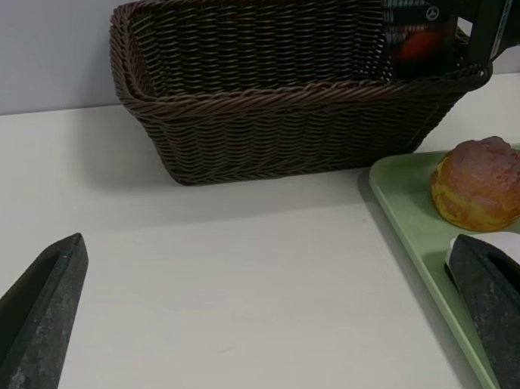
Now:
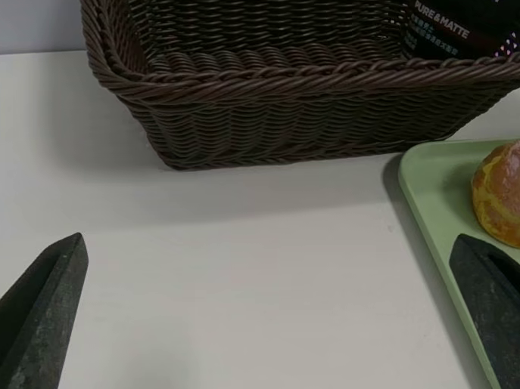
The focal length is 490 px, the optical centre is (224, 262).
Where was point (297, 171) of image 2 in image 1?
[285, 183]
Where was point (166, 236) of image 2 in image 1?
[177, 232]
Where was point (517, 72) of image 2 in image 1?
[449, 86]
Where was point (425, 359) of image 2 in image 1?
[395, 314]
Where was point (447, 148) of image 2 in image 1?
[410, 159]
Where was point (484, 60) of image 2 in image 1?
[420, 79]
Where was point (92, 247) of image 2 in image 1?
[117, 242]
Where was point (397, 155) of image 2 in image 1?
[368, 167]
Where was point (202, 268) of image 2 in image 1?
[207, 254]
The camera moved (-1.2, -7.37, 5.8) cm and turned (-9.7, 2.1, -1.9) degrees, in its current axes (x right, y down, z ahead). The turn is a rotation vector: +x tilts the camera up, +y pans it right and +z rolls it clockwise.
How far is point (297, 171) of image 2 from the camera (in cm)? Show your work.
Same point in image 1: (285, 183)
Lens distortion: small
Without the rotation = (285, 183) rotated by (9.7, -2.1, 1.9) degrees = (273, 97)
Parallax in y = 97 - 171 = -74 px
Pixels from centre = 97 - 262 = -165 px
Depth = (focal length * move down - pixels from centre * move ahead) / parallax = (490 * (-7.37) - (-165) * 5.8) / (-74) = (-3611.3 - (-957)) / (-74) = -2654.3 / (-74) = 35.9 cm
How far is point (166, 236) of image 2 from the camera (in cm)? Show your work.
Same point in image 1: (177, 232)
Lens distortion: small
Without the rotation = (177, 232) rotated by (9.7, -2.1, 1.9) degrees = (160, 145)
Parallax in y = 145 - 236 = -91 px
Pixels from centre = 145 - 262 = -117 px
Depth = (focal length * move down - pixels from centre * move ahead) / parallax = (490 * (-7.37) - (-117) * 5.8) / (-91) = (-3611.3 - (-678.6)) / (-91) = -2932.7 / (-91) = 32.2 cm
